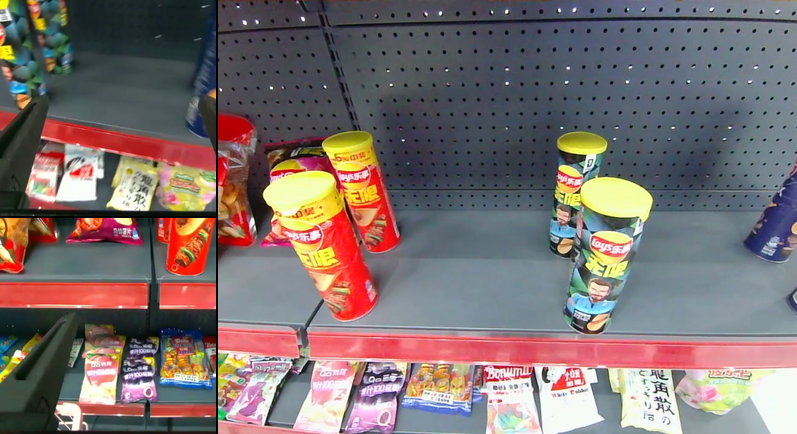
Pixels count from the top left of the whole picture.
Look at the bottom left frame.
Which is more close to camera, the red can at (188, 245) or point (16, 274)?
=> the red can at (188, 245)
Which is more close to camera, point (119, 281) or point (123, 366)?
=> point (119, 281)
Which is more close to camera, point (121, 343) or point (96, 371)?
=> point (96, 371)
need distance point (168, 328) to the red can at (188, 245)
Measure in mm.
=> 491 mm
